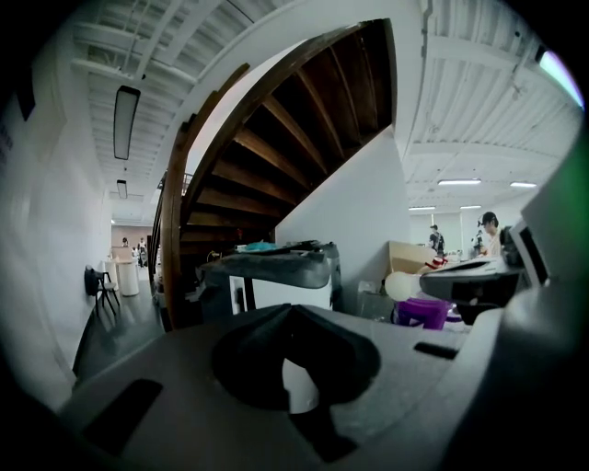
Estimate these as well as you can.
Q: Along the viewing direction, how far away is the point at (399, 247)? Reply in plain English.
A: The depth of the point at (399, 247) is 1220 millimetres.
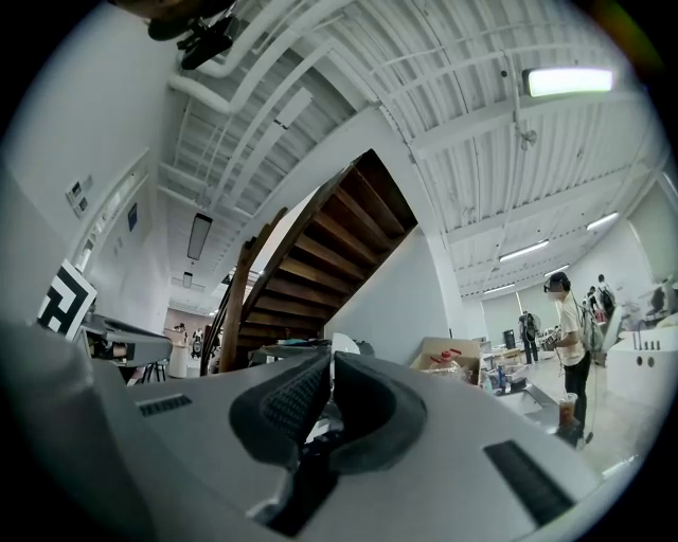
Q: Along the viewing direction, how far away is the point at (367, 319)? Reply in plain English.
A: The depth of the point at (367, 319) is 2030 millimetres.
